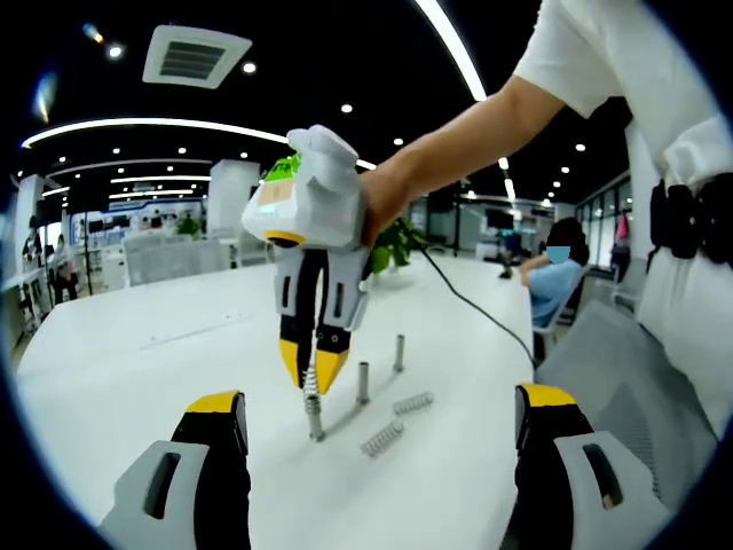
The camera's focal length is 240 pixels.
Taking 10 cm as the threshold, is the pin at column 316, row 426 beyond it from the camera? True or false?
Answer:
true
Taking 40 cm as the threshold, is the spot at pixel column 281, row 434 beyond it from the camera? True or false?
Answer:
false
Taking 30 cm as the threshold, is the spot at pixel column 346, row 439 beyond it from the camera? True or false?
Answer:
false
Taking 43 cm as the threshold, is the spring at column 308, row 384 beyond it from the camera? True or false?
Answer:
false
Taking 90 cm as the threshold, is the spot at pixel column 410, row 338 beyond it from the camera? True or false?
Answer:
false
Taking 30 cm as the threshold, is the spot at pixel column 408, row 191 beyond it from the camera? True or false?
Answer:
false
